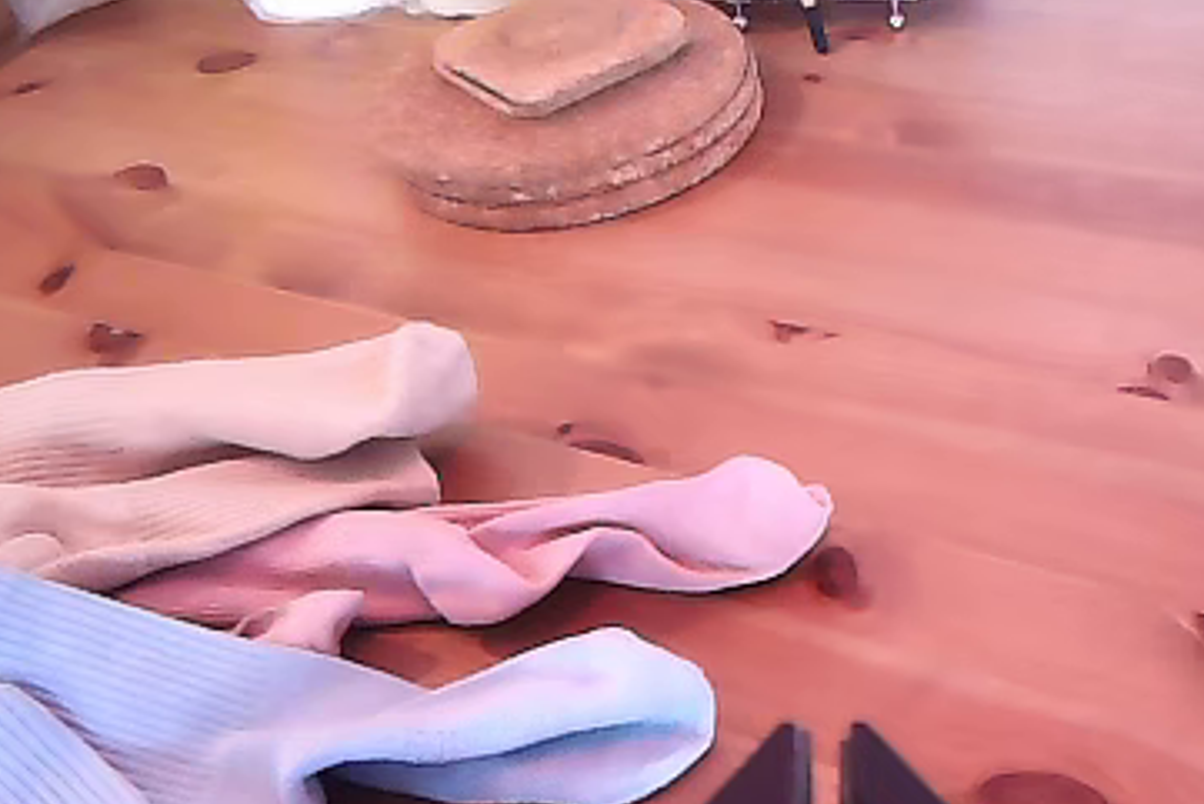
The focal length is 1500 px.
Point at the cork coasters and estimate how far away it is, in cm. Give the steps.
Location: (575, 111)
Edge pixels: (404, 181), (741, 36)
Apparent size = sqrt((741 - 404)^2 + (181 - 36)^2) = 367 px
Actual size: about 17.2 cm
Depth = focal length * actual size / apparent size = 1500 * 17.2 / 367 = 70.3 cm
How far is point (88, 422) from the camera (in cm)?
53.9
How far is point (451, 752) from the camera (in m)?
0.406
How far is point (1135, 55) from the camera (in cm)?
72.2
